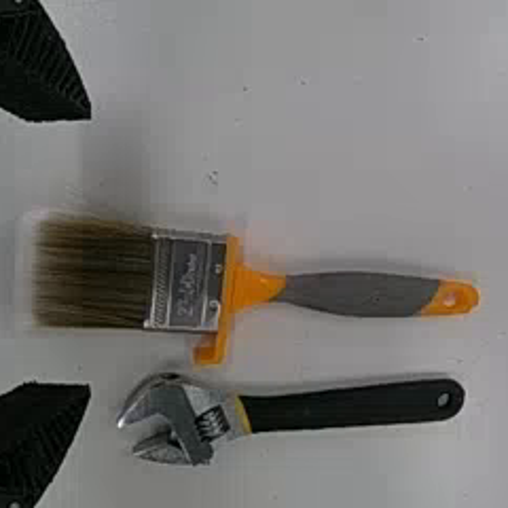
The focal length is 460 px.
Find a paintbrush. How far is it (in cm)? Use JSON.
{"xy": [123, 276], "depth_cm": 20.9}
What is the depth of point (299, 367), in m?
0.25
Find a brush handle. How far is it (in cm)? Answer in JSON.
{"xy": [346, 293], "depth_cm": 23.4}
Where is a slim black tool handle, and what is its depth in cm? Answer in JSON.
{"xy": [413, 401], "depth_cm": 25.9}
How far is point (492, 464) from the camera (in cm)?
28.8
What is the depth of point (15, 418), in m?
0.17
